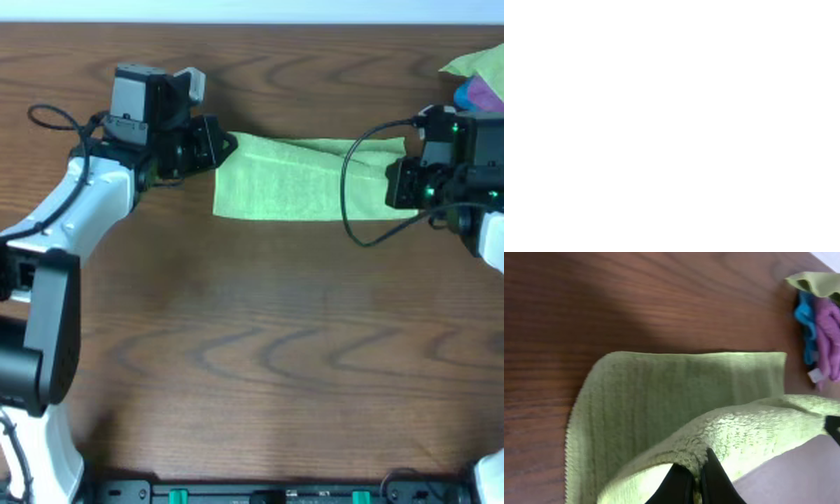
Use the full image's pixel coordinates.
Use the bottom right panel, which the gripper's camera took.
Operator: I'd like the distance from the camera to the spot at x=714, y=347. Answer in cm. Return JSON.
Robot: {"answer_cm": 25.5}
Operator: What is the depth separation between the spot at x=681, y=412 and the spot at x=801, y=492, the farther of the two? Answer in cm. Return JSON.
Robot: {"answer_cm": 13.9}
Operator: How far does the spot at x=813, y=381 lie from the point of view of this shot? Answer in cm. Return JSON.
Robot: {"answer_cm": 39.2}
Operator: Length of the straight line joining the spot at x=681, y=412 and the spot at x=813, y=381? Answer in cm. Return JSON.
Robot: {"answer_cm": 30.6}
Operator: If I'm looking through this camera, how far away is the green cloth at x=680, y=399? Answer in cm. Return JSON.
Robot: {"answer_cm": 22.0}
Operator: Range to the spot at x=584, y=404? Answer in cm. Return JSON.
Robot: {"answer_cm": 16.7}
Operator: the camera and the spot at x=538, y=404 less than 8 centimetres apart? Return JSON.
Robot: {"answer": false}
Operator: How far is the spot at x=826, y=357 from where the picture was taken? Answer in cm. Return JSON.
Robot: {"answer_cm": 39.0}
